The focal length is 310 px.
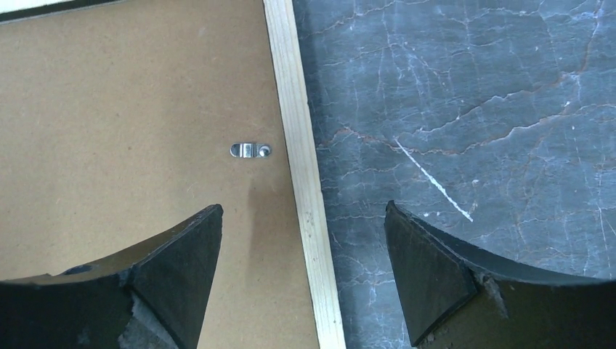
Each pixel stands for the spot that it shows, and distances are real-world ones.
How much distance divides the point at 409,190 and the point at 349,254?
2.09 inches

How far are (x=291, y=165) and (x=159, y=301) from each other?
106 millimetres

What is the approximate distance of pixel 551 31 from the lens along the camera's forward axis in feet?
0.590

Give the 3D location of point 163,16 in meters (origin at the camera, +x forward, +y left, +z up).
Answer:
(0.178, 0.082, 0.091)

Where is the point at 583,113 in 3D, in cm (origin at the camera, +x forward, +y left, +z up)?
(18.2, -16.2, 3.6)

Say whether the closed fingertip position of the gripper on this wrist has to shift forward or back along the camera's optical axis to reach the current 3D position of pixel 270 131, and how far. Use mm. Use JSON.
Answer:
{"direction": "forward", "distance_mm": 31}

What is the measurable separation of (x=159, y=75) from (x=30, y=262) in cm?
14.1

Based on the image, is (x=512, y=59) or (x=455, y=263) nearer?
(x=455, y=263)

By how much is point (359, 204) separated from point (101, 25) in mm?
184

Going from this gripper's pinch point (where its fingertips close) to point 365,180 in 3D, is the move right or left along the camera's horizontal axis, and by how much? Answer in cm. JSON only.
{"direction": "right", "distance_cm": 3.7}

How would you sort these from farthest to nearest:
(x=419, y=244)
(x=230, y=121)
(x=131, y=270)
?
(x=230, y=121), (x=419, y=244), (x=131, y=270)

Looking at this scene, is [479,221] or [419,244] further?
[479,221]

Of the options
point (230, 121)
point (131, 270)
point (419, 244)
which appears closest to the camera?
point (131, 270)

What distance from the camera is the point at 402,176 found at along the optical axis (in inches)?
7.38

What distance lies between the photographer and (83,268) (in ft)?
0.249

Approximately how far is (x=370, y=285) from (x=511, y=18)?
0.177 m

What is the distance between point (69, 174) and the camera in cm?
18.5

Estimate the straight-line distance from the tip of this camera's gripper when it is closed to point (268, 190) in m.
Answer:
0.040

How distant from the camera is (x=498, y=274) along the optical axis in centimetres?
6.7

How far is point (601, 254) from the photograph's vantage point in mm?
186

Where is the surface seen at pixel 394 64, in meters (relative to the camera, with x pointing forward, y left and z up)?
(0.184, -0.052, 0.065)

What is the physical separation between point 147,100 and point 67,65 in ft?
0.170

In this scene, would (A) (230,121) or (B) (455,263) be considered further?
(A) (230,121)

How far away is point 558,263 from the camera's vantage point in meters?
0.188

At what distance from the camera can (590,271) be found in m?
0.187

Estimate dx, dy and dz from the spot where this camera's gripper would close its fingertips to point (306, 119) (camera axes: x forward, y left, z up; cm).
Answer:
(2.4, -0.1, 4.8)

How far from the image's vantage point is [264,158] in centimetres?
18.2
